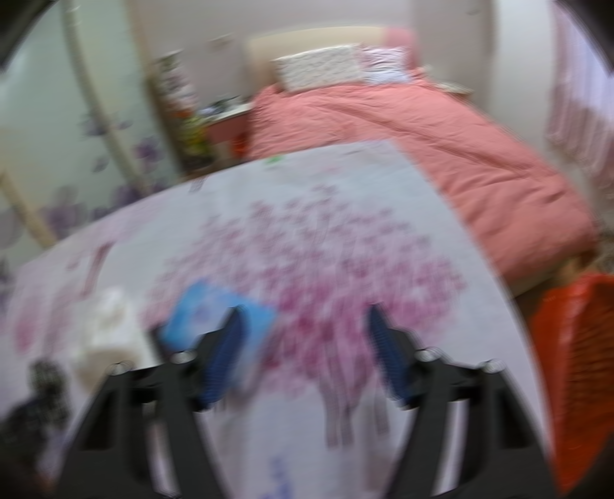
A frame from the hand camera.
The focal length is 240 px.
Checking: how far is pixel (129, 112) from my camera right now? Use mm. 1124
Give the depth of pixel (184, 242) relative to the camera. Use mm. 219
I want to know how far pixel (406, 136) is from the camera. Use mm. 842
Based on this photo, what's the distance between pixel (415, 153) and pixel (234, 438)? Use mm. 895
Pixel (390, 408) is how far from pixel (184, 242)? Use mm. 227
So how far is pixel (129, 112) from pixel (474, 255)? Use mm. 1988
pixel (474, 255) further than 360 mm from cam no
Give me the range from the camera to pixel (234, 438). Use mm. 102
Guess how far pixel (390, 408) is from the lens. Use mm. 104
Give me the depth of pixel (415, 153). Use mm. 739
